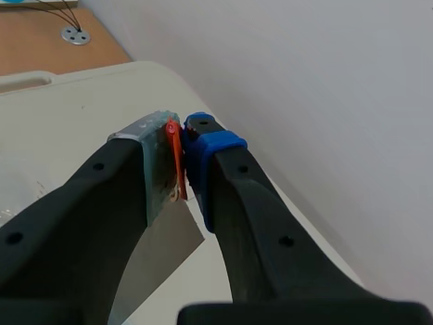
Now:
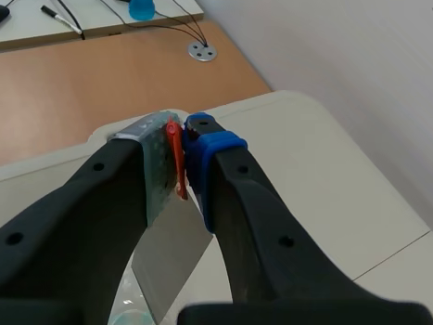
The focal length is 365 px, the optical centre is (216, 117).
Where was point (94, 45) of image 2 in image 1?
out of view
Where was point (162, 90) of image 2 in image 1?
[33, 68]
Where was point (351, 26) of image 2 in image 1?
[204, 13]
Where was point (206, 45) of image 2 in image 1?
[79, 30]
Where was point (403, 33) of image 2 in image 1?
[241, 19]
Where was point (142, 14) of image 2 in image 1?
out of view
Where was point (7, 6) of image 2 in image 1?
out of view
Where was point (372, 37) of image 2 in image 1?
[219, 22]
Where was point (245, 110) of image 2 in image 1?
[108, 74]
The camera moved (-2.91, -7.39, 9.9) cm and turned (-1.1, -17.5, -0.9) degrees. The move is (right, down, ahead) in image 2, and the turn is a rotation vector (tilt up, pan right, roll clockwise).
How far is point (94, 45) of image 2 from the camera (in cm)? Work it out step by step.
Match in image 1: out of view, so can't triangulate
Depth ≈ 87.5 cm
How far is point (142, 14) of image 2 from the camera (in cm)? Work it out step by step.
Match in image 1: out of view, so can't triangulate
Depth ≈ 96.1 cm
